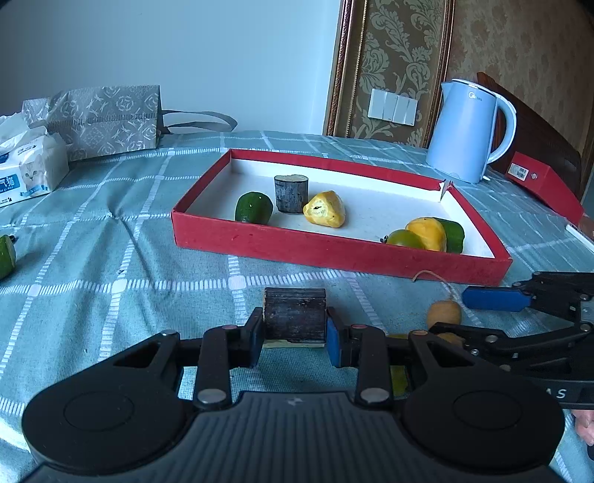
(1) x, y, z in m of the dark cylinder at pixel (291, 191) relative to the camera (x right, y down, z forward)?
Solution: (-0.002, -0.055, 0.274)
